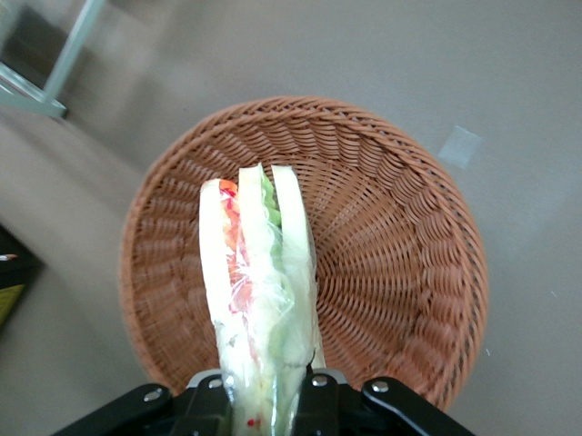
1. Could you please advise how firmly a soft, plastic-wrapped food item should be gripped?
Please grip it gently so that it isn't squashed and its wrapper doesn't tear.
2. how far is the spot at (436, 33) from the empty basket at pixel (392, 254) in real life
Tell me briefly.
The empty basket at pixel (392, 254) and the spot at (436, 33) are 191 millimeters apart.
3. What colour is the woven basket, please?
Reddish brown
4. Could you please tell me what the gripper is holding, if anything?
The gripper appears to be holding a sandwich in clear wrapping.
